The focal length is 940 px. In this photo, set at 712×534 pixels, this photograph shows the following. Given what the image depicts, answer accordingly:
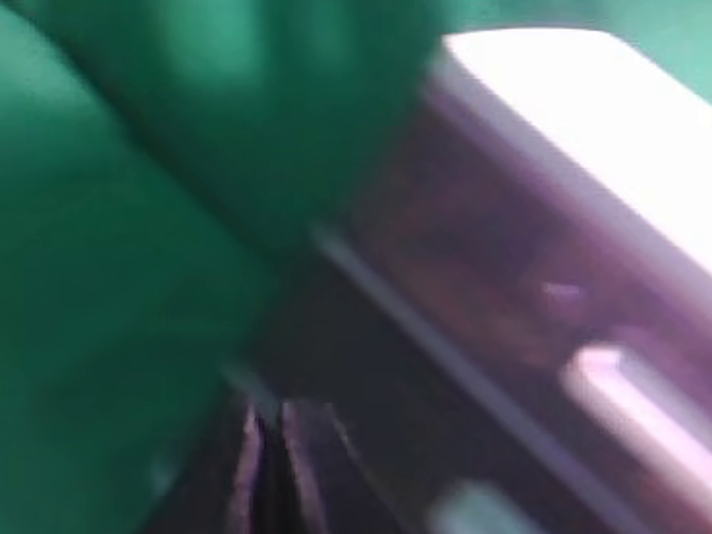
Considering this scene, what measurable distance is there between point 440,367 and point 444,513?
2.54 inches

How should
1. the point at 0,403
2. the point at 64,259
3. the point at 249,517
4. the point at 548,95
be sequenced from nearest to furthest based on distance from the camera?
the point at 249,517, the point at 548,95, the point at 0,403, the point at 64,259

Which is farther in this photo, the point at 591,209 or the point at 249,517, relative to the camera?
the point at 591,209

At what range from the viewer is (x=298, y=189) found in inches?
25.75

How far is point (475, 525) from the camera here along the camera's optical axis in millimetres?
403

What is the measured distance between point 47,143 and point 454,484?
0.431m

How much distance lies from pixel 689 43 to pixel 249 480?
19.13 inches

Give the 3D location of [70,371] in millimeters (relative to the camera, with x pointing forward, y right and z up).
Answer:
(543, -165, -60)

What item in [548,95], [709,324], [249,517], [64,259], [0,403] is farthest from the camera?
[64,259]

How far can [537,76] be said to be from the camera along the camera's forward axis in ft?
1.371

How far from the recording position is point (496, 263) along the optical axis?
14.34 inches

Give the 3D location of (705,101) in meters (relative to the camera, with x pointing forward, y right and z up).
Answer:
(0.519, 0.185, 0.089)

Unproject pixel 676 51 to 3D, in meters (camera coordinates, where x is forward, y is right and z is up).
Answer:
(0.523, 0.172, 0.117)

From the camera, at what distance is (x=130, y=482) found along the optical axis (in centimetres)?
51.1

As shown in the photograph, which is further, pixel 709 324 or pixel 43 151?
pixel 43 151

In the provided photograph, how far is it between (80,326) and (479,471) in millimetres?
283

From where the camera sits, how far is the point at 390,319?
39.5cm

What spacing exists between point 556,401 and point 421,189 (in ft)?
0.307

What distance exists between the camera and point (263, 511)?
0.335 ft

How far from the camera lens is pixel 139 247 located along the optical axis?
2.154 feet

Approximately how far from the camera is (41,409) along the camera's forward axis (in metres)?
0.512

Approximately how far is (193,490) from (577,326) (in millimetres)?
281

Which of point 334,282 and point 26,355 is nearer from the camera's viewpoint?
point 334,282
